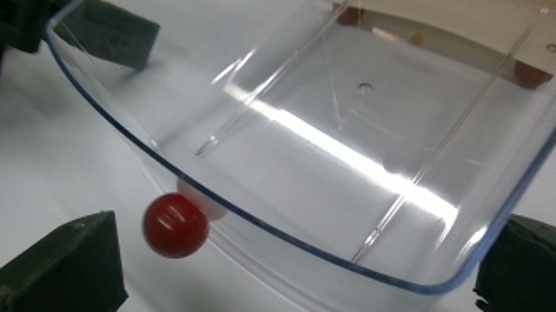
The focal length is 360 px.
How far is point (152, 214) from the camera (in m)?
0.099
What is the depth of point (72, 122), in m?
0.174
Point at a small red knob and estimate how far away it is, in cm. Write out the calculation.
Location: (176, 226)
Edges: (151, 203), (197, 249)
Span in pixels = sqrt((197 - 151)**2 + (249 - 203)**2) = 65 px
Physical span ~ 1.8 cm
Depth = focal length * physical span / span in pixels = 360 * 1.8 / 65 = 10.0 cm
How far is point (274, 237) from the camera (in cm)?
13.0
